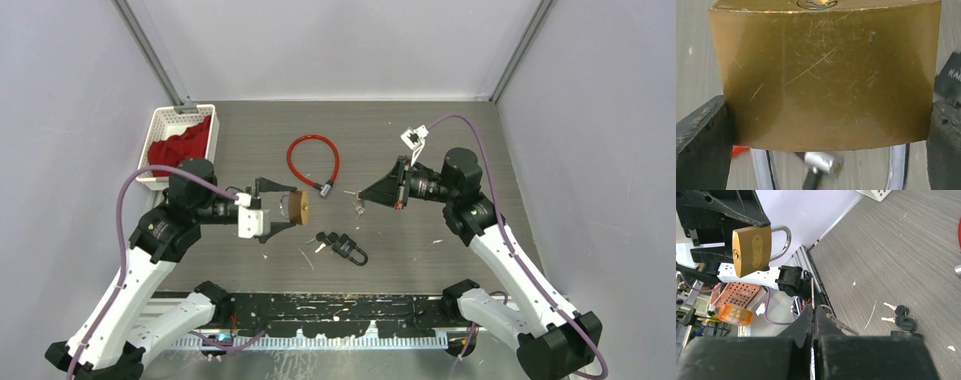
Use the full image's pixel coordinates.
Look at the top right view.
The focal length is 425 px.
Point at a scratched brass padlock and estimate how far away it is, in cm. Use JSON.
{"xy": [826, 69], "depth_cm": 12.2}
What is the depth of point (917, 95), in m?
0.13
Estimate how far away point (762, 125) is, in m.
0.13
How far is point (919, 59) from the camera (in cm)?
12.5
